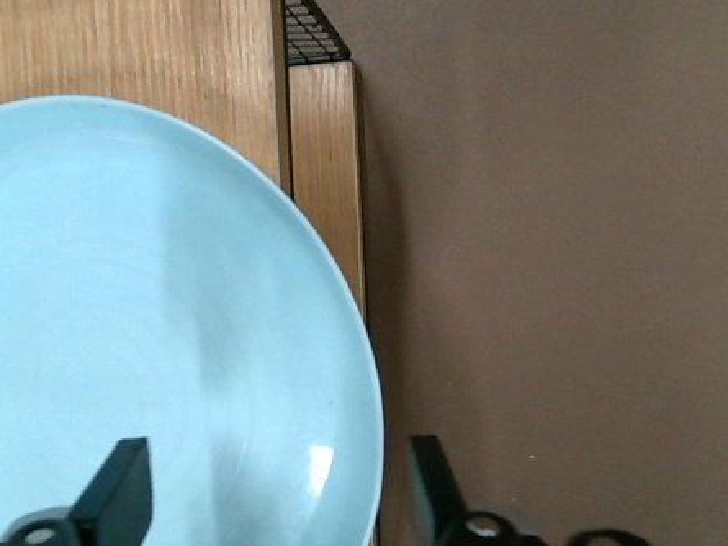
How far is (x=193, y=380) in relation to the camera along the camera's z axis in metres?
0.19

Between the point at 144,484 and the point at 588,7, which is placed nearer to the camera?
the point at 144,484

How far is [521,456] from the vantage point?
341mm

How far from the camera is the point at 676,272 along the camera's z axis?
32.3 centimetres

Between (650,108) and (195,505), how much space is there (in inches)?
10.78

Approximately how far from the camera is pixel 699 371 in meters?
0.32

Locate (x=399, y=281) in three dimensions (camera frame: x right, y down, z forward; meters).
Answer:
(0.019, 0.004, 0.340)

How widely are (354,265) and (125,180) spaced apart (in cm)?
15.7

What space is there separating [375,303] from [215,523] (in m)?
0.17

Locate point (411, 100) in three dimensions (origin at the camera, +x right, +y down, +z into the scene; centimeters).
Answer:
(2.5, -9.1, 33.0)

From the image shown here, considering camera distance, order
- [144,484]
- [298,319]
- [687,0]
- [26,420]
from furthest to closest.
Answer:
1. [687,0]
2. [26,420]
3. [298,319]
4. [144,484]

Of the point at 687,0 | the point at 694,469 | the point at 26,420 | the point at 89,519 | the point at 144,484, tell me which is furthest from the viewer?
the point at 694,469

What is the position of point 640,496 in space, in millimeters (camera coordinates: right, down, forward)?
(138, 111, 333)

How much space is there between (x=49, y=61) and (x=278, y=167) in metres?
0.08

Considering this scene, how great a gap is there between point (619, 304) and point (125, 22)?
262 millimetres

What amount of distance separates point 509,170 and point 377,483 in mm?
209

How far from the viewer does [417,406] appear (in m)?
0.35

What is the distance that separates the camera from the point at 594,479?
336 millimetres

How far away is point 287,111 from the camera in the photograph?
0.615 ft

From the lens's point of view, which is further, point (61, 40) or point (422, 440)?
point (61, 40)

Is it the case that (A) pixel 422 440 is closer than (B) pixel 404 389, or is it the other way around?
(A) pixel 422 440

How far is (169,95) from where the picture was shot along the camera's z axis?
182mm

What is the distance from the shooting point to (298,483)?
18.1cm
